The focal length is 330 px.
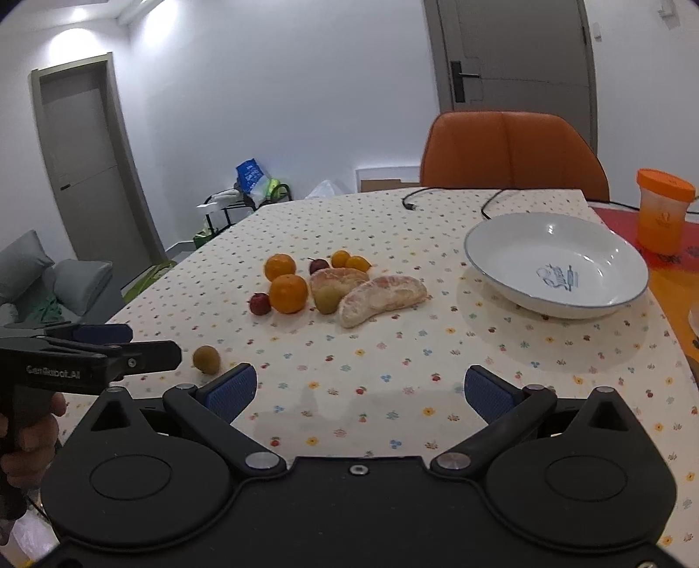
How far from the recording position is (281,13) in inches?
54.47

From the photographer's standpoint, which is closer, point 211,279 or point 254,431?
point 254,431

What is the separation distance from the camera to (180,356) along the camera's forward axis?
0.182 meters

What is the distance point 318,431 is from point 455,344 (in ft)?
0.423

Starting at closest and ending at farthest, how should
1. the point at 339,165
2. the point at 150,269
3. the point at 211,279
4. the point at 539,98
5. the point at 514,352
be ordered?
the point at 514,352 < the point at 211,279 < the point at 539,98 < the point at 339,165 < the point at 150,269

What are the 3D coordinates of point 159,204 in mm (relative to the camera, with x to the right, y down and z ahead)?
(-1747, -741, 2406)

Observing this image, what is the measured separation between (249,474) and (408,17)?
1.910 metres

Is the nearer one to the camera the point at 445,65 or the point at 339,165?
the point at 445,65

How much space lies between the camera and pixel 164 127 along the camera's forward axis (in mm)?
2026

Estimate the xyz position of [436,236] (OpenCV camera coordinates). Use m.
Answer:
(0.105, -0.072, 0.432)

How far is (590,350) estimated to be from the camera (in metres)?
0.217

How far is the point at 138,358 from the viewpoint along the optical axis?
0.520ft

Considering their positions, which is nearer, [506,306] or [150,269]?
[506,306]

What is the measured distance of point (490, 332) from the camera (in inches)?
10.29

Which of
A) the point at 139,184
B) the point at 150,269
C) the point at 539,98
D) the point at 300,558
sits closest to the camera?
the point at 300,558

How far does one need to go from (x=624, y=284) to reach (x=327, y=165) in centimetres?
184.5

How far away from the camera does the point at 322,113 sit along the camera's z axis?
5.579 feet

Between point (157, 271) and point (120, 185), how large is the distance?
82.3 centimetres

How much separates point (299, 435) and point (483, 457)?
0.174 m

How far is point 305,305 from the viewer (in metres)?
0.340

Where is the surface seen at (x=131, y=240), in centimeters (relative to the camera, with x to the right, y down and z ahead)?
(-194.3, -41.7, 227.5)

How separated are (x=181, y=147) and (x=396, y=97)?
5.494 ft

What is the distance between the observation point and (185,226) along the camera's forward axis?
2510 mm
